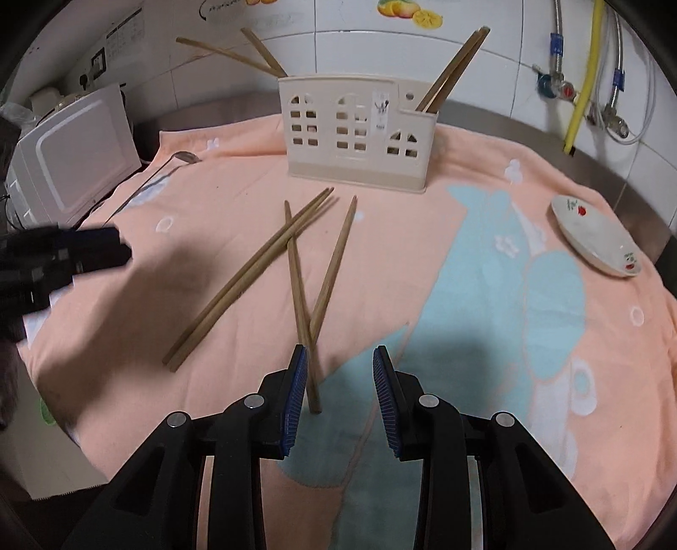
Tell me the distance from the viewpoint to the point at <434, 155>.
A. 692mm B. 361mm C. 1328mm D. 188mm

B

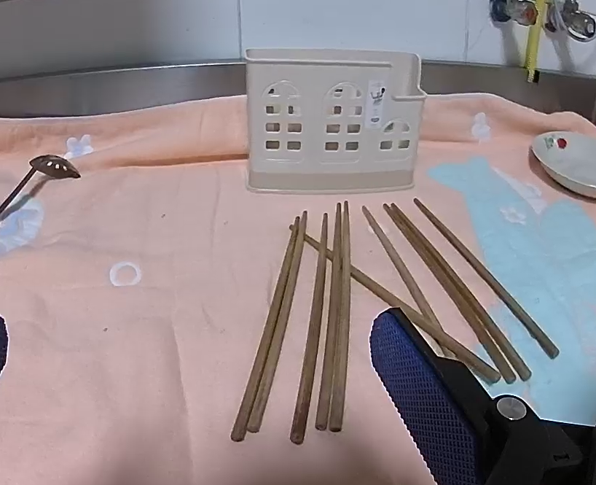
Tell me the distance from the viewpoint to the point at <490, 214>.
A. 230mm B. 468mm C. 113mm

B

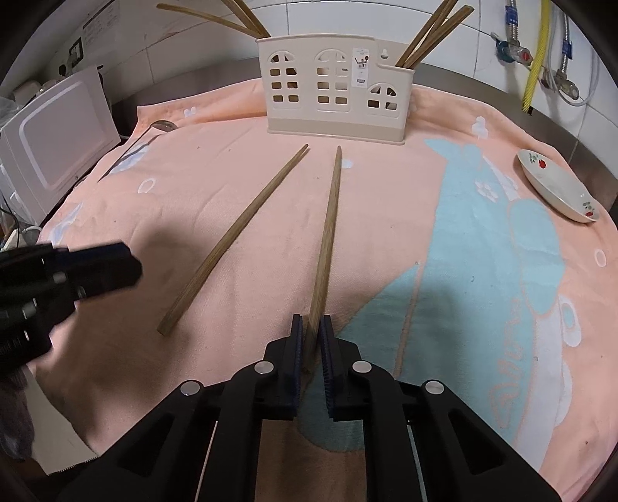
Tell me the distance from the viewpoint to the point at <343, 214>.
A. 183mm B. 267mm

A

